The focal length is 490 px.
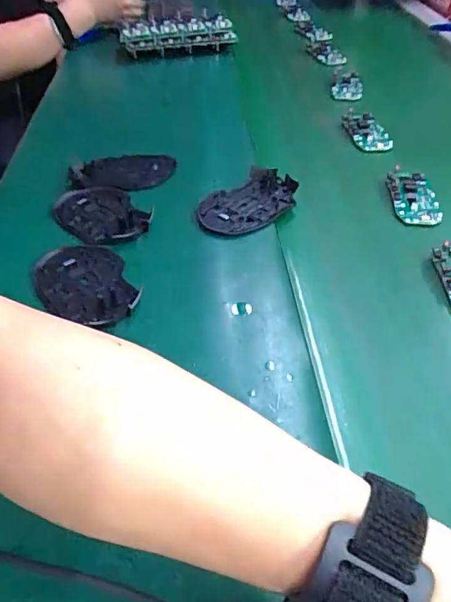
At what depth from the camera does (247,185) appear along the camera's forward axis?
504 mm

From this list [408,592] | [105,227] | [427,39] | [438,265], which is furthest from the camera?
[427,39]

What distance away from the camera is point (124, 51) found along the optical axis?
83.0 cm

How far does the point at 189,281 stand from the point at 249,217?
9.8 centimetres

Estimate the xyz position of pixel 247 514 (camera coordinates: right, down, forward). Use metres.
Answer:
(0.008, 0.074, 0.173)

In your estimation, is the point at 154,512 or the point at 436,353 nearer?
the point at 154,512

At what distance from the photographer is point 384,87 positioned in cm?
74.0

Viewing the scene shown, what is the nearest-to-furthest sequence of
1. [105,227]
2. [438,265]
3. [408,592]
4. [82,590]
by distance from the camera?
[408,592], [82,590], [438,265], [105,227]

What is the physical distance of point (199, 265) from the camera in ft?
1.419

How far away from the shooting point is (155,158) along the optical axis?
0.555 meters

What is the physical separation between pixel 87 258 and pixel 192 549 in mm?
303

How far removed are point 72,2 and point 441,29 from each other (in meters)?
0.722

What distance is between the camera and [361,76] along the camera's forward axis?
727mm

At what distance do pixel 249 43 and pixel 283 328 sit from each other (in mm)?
658

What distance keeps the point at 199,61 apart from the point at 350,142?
1.213 feet

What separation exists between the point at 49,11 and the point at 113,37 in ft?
0.501

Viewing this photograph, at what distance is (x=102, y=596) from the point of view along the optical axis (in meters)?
0.245

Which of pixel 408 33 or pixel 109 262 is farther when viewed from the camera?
pixel 408 33

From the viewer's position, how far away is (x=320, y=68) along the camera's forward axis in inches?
31.00

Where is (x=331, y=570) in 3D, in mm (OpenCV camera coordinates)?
(35, 88, 163)

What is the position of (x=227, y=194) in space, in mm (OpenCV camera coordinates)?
(1, -107, 492)

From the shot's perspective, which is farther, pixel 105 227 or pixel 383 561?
pixel 105 227

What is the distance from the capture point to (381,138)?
0.595m
